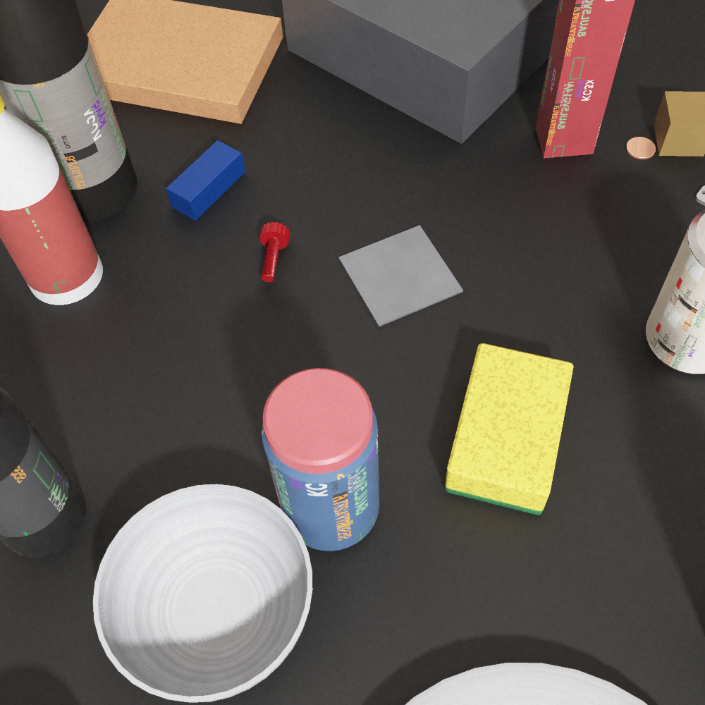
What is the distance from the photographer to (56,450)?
65.2 centimetres

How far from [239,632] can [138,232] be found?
1.154ft

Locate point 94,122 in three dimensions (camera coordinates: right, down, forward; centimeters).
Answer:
(-19.8, -17.7, 69.0)

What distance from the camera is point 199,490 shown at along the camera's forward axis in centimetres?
57.9

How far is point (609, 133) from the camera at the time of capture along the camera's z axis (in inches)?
31.42

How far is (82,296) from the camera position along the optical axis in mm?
721

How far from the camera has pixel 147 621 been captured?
574 millimetres

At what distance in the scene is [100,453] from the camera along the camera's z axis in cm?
65.0

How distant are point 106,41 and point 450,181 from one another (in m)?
0.36

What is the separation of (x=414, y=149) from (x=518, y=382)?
269mm

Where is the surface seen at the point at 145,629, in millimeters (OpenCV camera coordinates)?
(-131, 176, 570)

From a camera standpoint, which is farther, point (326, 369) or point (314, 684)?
point (314, 684)

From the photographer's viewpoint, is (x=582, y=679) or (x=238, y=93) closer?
(x=582, y=679)

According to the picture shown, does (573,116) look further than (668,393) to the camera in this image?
Yes

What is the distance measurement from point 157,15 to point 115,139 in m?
0.21

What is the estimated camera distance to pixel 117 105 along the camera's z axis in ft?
2.75

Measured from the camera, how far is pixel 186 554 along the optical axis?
59.9 centimetres
